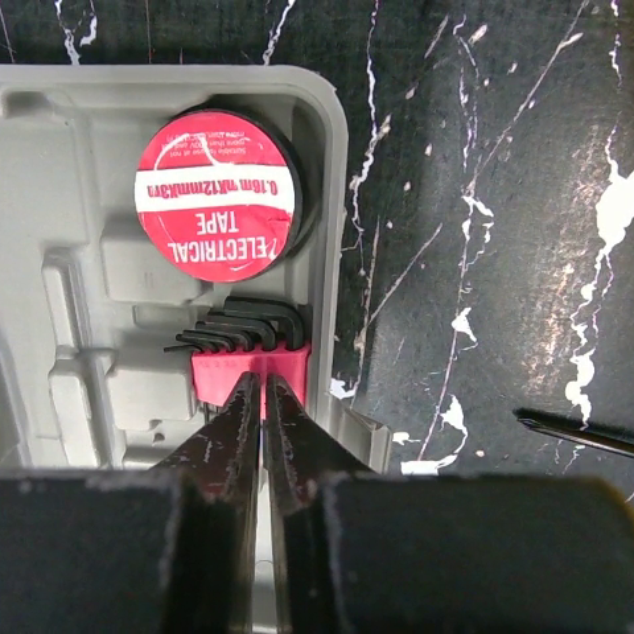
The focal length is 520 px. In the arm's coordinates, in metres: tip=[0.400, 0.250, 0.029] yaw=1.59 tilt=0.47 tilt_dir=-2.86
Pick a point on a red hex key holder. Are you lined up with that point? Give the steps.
Red hex key holder: pixel (227, 363)
Going straight down, the gripper lands at: (264, 389)
Error right in the image ≈ -0.012 m
Error up in the image ≈ 0.006 m
Image right, in the arm's axes = (cos(yaw), sin(yaw)) = (cos(1.59), sin(1.59)) = (-0.019, 1.000)
Image up, in the arm's axes = (-sin(yaw), cos(yaw)) = (-1.000, -0.019)
Move = error right * image right + error up * image up = -0.012 * (-0.019, 1.000) + 0.006 * (-1.000, -0.019) = (-0.006, -0.012) m
Goal = tip + move = (0.400, 0.250) + (-0.006, -0.012) = (0.394, 0.238) m
Distance to move = sqrt((-0.006)^2 + (-0.012)^2) = 0.013 m
Lined up (within 0.02 m)? 0.013 < 0.02, so yes
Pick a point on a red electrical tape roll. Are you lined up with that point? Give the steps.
Red electrical tape roll: pixel (215, 196)
Going straight down, the gripper lands at: (264, 389)
Error right in the image ≈ -0.011 m
Error up in the image ≈ 0.055 m
Image right, in the arm's axes = (cos(yaw), sin(yaw)) = (cos(1.59), sin(1.59)) = (-0.019, 1.000)
Image up, in the arm's axes = (-sin(yaw), cos(yaw)) = (-1.000, -0.019)
Move = error right * image right + error up * image up = -0.011 * (-0.019, 1.000) + 0.055 * (-1.000, -0.019) = (-0.055, -0.012) m
Goal = tip + move = (0.400, 0.250) + (-0.055, -0.012) = (0.345, 0.238) m
Distance to move = sqrt((-0.055)^2 + (-0.012)^2) = 0.056 m
Lined up (within 0.02 m)? 0.056 >= 0.02, so no
